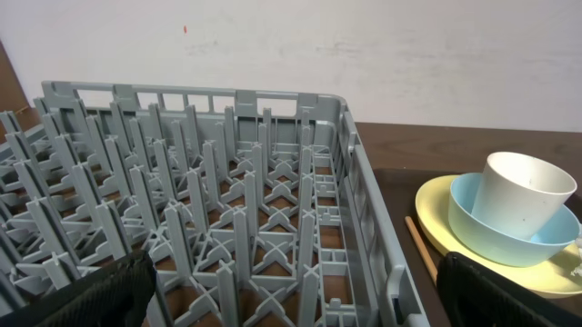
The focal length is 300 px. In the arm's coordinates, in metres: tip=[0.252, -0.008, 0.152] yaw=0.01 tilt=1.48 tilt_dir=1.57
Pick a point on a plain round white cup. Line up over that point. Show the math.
Plain round white cup: pixel (530, 205)
Where the gripper would land: below the image
Error right in the image ≈ 0.230 m
Error up in the image ≈ 0.152 m
Image right, in the arm's axes = (cos(yaw), sin(yaw)) = (cos(0.01), sin(0.01)) = (1.000, 0.010)
Image up, in the arm's axes = (-sin(yaw), cos(yaw)) = (-0.010, 1.000)
Move = error right * image right + error up * image up = 0.230 * (1.000, 0.010) + 0.152 * (-0.010, 1.000) = (0.228, 0.154) m
New position = tip + move = (0.252, -0.008) + (0.228, 0.154) = (0.480, 0.146) m
Distance to move = sqrt(0.228^2 + 0.154^2) = 0.275 m
Already lined up (within 0.02 m)? 0.275 >= 0.02, so no
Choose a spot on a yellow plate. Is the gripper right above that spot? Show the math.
Yellow plate: pixel (546, 278)
Where the gripper would land: below the image
Error right in the image ≈ 0.260 m
Error up in the image ≈ 0.125 m
Image right, in the arm's axes = (cos(yaw), sin(yaw)) = (cos(0.01), sin(0.01)) = (1.000, 0.010)
Image up, in the arm's axes = (-sin(yaw), cos(yaw)) = (-0.010, 1.000)
Move = error right * image right + error up * image up = 0.260 * (1.000, 0.010) + 0.125 * (-0.010, 1.000) = (0.259, 0.128) m
New position = tip + move = (0.252, -0.008) + (0.259, 0.128) = (0.511, 0.120) m
Distance to move = sqrt(0.259^2 + 0.128^2) = 0.289 m
Lined up (within 0.02 m)? 0.289 >= 0.02, so no
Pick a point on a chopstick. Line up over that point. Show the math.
Chopstick: pixel (421, 246)
Where the gripper would land: below the image
Error right in the image ≈ 0.149 m
Error up in the image ≈ 0.164 m
Image right, in the arm's axes = (cos(yaw), sin(yaw)) = (cos(0.01), sin(0.01)) = (1.000, 0.010)
Image up, in the arm's axes = (-sin(yaw), cos(yaw)) = (-0.010, 1.000)
Move = error right * image right + error up * image up = 0.149 * (1.000, 0.010) + 0.164 * (-0.010, 1.000) = (0.147, 0.165) m
New position = tip + move = (0.252, -0.008) + (0.147, 0.165) = (0.399, 0.157) m
Distance to move = sqrt(0.147^2 + 0.165^2) = 0.221 m
Already lined up (within 0.02 m)? 0.221 >= 0.02, so no
